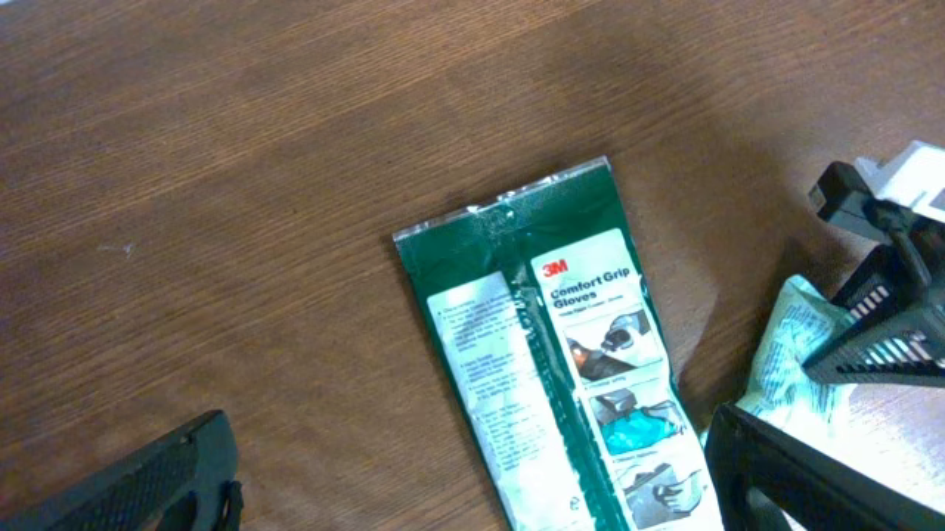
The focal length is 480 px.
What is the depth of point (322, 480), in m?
0.30
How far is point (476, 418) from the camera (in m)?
0.30
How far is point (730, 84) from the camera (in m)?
0.34
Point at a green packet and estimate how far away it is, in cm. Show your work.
Position in the image: (523, 264)
Edges: (465, 413), (662, 342)
Apparent span = √((662 − 465)² + (413 − 342)²) = 209 px
True span ≈ 13.0 cm
Depth = focal length × true span / apparent span = 480 × 13.0 / 209 = 29.9 cm
